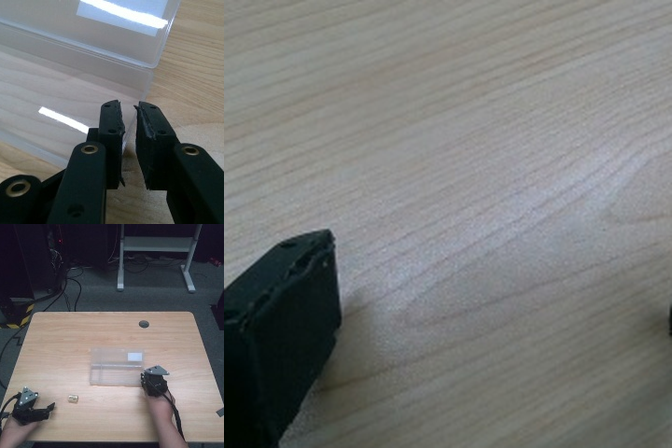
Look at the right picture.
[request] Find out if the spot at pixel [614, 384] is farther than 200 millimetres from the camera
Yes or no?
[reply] no
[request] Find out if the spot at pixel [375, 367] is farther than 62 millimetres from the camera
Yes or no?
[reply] yes
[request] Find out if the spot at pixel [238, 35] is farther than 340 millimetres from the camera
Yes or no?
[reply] no
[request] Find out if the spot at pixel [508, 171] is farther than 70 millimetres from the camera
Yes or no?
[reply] yes
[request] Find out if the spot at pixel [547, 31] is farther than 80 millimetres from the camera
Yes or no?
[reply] yes
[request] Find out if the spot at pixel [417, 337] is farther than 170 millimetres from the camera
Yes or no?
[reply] no
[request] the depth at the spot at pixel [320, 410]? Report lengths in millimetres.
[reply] Around 95 millimetres.
